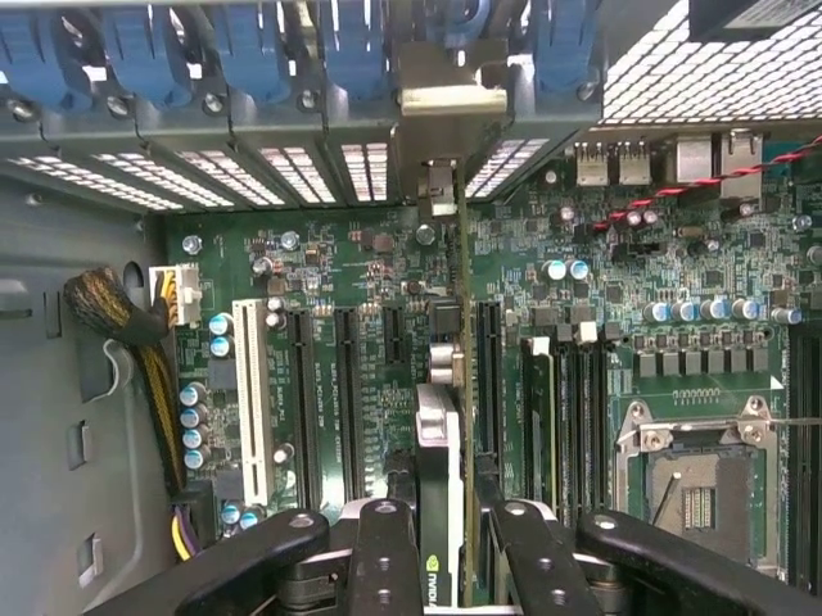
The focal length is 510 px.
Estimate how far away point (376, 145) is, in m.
0.127
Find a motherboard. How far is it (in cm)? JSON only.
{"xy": [629, 366], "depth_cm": 22.7}
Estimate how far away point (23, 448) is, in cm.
13.7
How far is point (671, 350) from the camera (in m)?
0.228
